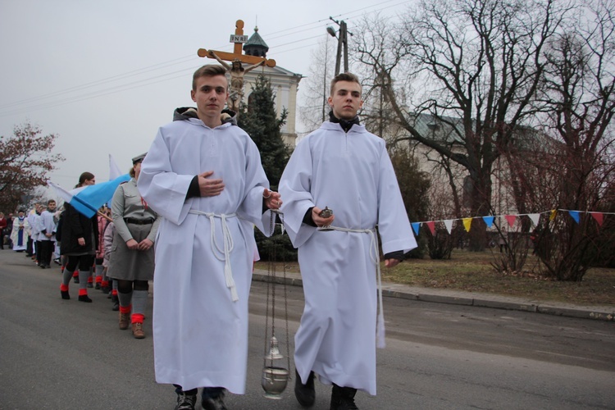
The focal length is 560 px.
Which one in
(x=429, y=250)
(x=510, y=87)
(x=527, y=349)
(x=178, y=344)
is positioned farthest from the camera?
(x=510, y=87)

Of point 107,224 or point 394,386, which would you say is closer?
point 394,386

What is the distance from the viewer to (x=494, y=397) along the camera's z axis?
14.0 feet

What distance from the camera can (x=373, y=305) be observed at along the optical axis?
3836 mm

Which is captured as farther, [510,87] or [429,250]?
[510,87]

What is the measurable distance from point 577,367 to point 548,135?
8859 millimetres

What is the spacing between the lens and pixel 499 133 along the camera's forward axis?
82.4 feet

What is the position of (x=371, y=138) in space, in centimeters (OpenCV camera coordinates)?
(47, -49, 412)

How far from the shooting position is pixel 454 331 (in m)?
7.41

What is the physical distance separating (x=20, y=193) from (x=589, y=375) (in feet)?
130

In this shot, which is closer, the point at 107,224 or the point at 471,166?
the point at 107,224

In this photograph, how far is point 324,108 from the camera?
3316 centimetres

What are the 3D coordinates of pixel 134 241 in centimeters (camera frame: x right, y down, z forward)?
(-204, 43, 658)

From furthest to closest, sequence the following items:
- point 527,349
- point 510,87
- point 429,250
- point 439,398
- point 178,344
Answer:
point 510,87 > point 429,250 > point 527,349 > point 439,398 > point 178,344

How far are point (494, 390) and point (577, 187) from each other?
325 inches

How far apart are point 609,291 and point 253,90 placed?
12377 mm

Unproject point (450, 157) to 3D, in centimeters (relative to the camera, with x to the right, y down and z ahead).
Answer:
(803, -265, 3119)

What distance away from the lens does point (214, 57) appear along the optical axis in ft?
44.9

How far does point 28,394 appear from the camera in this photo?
13.5 ft

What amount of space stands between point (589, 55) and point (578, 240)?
16.1 metres

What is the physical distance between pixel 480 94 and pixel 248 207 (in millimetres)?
28146

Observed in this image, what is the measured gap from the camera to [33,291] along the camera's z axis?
10117 mm

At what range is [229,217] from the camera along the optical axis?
12.3 feet
